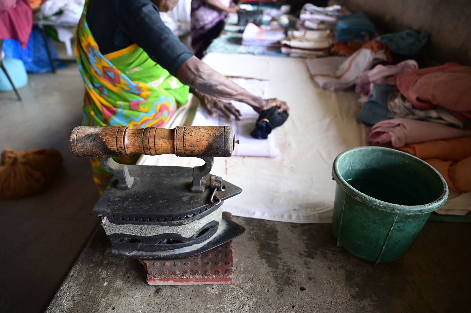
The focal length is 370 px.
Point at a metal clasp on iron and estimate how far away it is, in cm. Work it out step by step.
Position in the image: (215, 188)
Opposite edges: (214, 204), (216, 176)
Apparent size = sqrt((216 - 214)^2 + (204 - 176)^2) = 28 px
Real size ≈ 5.1 cm
Depth = focal length * real size / apparent size = 370 * 5.1 / 28 = 67.4 cm
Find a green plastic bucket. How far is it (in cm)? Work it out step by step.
Position in the image: (383, 201)
Opposite edges: (353, 254), (410, 155)
Apparent size = sqrt((410 - 353)^2 + (254 - 155)^2) = 114 px
Real size ≈ 21.8 cm
Depth = focal length * real size / apparent size = 370 * 21.8 / 114 = 70.8 cm
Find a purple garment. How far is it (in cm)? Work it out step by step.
Position in the image: (382, 76)
Opposite edges: (355, 87), (415, 62)
Apparent size = sqrt((415 - 355)^2 + (87 - 62)^2) = 65 px
Real size ≈ 21.6 cm
Depth = focal length * real size / apparent size = 370 * 21.6 / 65 = 123.0 cm
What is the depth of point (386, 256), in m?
0.695
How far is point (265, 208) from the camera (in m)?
0.842
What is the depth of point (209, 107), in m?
1.149
